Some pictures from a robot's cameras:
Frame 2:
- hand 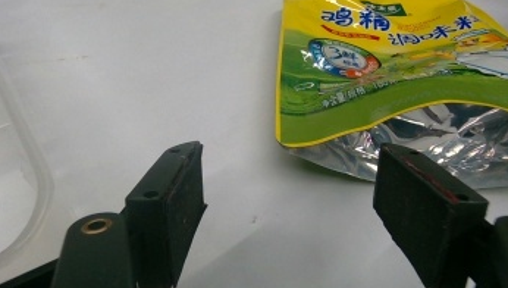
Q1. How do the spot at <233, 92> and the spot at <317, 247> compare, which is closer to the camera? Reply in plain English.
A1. The nearer to the camera, of the spot at <233, 92> and the spot at <317, 247>, is the spot at <317, 247>.

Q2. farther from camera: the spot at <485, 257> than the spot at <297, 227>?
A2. No

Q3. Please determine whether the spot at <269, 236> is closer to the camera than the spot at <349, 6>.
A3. Yes

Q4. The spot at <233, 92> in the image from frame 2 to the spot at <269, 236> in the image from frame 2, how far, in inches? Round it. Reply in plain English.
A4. Measured in 3D, the distance from the spot at <233, 92> in the image from frame 2 to the spot at <269, 236> in the image from frame 2 is 4 inches.

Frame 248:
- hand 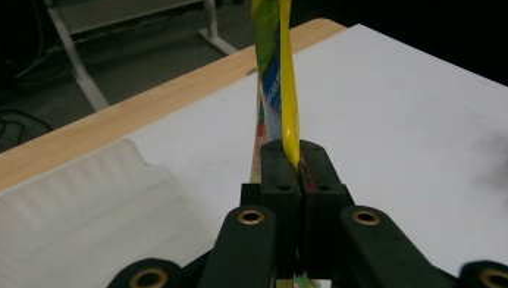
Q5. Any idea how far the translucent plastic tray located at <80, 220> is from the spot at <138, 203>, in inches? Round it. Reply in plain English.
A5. distance from the translucent plastic tray located at <80, 220> to the spot at <138, 203> is roughly 2 inches

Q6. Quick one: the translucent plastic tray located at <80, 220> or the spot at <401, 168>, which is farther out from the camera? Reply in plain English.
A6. Between the spot at <401, 168> and the translucent plastic tray located at <80, 220>, the more distant from the lens is the spot at <401, 168>.

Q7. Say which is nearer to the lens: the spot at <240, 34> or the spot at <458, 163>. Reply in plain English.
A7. The spot at <240, 34> and the spot at <458, 163> differ in depth, and the closer of them is the spot at <458, 163>.

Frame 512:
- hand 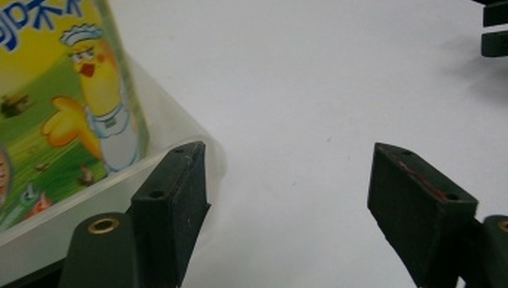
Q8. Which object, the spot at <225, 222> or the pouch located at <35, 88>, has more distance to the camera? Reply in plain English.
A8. Between the spot at <225, 222> and the pouch located at <35, 88>, the object deeper in the scene is the spot at <225, 222>.

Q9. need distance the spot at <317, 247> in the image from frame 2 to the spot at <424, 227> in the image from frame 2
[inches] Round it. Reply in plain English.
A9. The straight-line distance between the spot at <317, 247> in the image from frame 2 and the spot at <424, 227> in the image from frame 2 is 2 inches.

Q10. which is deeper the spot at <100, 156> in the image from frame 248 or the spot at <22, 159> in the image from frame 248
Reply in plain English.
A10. Between the spot at <100, 156> in the image from frame 248 and the spot at <22, 159> in the image from frame 248, the greater distance from the camera belongs to the spot at <22, 159> in the image from frame 248.

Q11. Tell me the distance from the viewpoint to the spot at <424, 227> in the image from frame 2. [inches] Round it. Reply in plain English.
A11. The distance between the lens and the spot at <424, 227> in the image from frame 2 is 3 inches.

